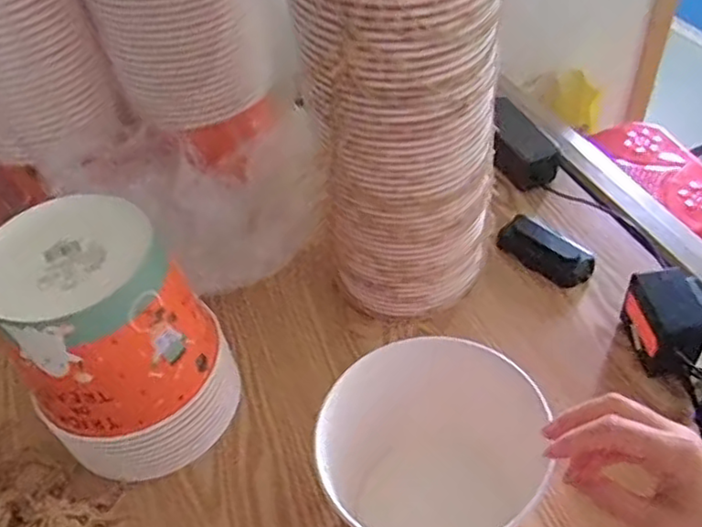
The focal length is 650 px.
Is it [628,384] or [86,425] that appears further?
[628,384]

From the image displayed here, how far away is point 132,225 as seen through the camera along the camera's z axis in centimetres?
50.5

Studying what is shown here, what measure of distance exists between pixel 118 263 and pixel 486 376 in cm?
28.6

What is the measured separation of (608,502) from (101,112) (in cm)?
59.2

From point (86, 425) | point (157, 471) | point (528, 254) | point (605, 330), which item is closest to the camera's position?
point (86, 425)

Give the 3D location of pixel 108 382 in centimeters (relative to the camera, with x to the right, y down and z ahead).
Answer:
(-17.8, 8.9, 48.5)

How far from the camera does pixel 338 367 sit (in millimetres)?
641

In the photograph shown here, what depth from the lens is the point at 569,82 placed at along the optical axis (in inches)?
49.21

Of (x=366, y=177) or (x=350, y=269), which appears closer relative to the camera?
(x=366, y=177)

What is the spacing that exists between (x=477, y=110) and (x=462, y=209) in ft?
0.305

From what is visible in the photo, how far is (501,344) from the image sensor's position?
64.0 centimetres

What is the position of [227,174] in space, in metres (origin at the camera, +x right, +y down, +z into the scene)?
(-0.135, -0.097, 0.733)

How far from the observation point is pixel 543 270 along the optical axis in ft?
2.299

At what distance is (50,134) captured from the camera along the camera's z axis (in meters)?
0.656

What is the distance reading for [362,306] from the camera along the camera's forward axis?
0.678 metres

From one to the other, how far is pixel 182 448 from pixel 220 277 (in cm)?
17.2

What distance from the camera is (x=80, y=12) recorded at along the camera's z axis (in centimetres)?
65.4

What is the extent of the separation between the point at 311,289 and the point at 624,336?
329 millimetres

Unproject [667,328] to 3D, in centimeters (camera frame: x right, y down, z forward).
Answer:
(28.3, 5.8, 55.7)

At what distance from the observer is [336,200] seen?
1.929 ft

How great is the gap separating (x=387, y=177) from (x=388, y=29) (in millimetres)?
131

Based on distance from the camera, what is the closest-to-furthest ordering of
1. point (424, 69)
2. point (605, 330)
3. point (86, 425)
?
point (424, 69) → point (86, 425) → point (605, 330)

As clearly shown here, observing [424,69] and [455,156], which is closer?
[424,69]
